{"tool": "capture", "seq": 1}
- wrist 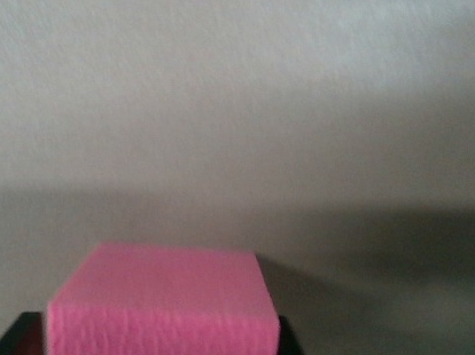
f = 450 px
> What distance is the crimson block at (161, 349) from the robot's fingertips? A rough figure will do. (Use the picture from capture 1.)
6 centimeters
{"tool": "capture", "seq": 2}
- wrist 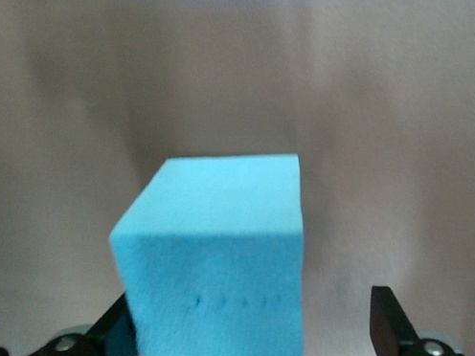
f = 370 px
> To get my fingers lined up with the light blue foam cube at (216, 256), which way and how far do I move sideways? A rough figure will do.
1 centimeter left
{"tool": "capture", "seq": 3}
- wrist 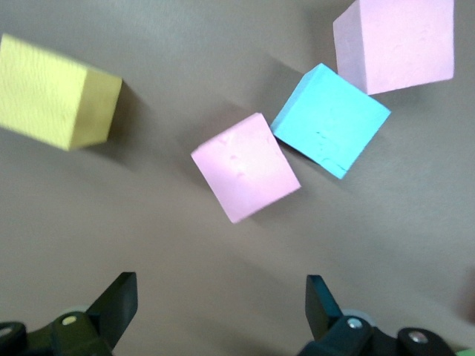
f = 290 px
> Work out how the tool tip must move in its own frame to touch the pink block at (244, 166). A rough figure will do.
1 centimeter right, then 7 centimeters up, then 6 centimeters forward
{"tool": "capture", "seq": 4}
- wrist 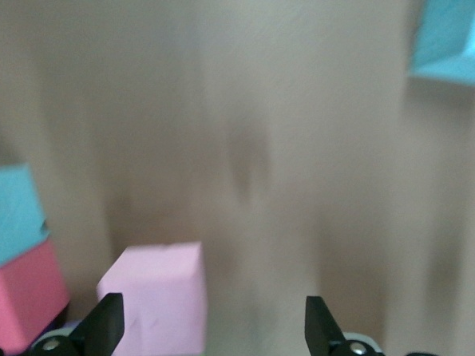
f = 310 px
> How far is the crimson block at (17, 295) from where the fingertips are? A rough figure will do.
14 centimeters
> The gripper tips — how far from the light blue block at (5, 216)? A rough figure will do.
16 centimeters
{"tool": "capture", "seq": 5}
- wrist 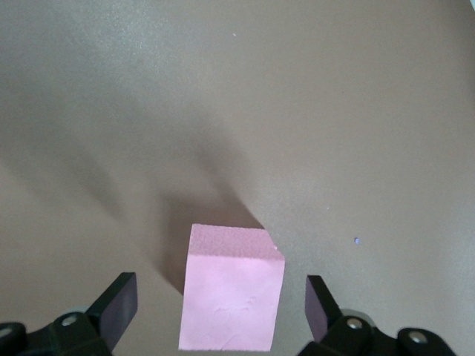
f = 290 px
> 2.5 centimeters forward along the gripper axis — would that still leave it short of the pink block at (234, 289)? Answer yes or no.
no
